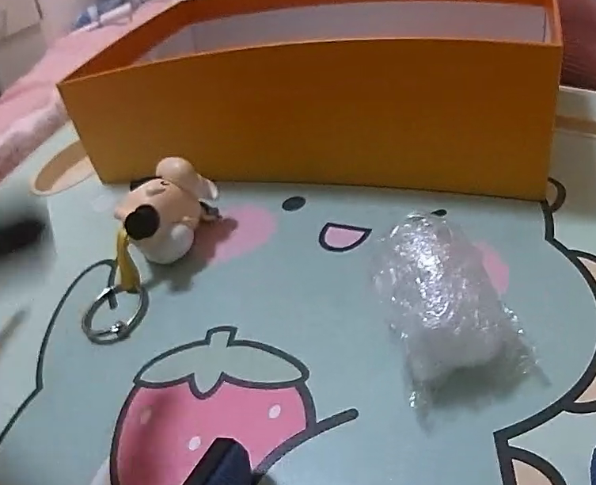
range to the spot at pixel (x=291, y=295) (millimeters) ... 164
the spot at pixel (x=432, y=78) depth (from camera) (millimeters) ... 156
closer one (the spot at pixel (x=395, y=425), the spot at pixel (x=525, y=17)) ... spot at pixel (x=395, y=425)
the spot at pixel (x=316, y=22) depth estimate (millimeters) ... 281
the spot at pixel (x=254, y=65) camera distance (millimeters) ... 180
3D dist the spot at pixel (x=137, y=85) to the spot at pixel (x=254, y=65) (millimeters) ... 64
